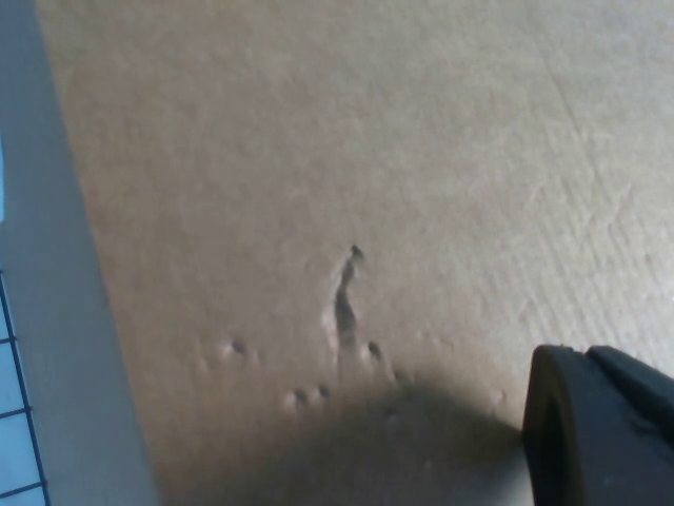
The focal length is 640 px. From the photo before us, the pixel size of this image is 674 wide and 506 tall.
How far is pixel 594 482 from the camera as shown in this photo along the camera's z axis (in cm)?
7.5

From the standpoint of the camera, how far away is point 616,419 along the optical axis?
0.090 m

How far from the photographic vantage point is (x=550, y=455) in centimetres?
10.2

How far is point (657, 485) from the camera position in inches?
2.91

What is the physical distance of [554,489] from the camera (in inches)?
3.94

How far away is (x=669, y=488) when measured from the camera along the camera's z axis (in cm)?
7.3

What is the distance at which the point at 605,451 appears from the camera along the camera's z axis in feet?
0.268

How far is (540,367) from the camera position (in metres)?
0.110
